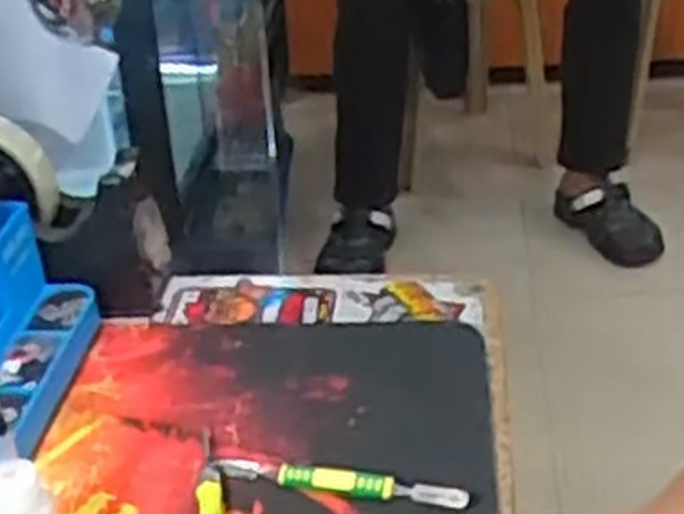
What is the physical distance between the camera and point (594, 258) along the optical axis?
2227 mm

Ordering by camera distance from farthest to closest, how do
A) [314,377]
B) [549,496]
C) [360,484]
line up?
[549,496]
[314,377]
[360,484]

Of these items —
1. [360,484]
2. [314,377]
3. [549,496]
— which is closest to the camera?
[360,484]

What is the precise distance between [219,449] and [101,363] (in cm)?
10.4

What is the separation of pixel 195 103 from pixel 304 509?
5.885ft

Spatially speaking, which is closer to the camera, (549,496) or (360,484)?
(360,484)

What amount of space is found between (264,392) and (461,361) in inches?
4.13

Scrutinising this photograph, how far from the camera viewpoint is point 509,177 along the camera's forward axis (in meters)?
2.610

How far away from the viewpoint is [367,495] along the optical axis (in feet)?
1.732

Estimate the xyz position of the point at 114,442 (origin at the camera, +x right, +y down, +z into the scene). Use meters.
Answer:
(-0.110, 0.090, 0.579)

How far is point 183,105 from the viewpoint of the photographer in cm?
227.0

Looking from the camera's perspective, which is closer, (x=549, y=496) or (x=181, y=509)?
(x=181, y=509)

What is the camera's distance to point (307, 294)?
68.9 cm

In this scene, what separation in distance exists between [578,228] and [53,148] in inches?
63.52

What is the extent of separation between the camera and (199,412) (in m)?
0.596

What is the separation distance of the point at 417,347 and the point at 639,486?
4.158ft

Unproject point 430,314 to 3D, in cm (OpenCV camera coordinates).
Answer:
(4.9, 3.3, 67.3)

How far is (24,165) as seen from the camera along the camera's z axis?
672 mm

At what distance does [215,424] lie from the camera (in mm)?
588

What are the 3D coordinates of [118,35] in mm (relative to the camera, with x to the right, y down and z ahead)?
(-284, -280, 1546)

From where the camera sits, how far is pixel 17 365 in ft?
1.973

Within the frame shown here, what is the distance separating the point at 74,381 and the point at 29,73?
0.218 metres
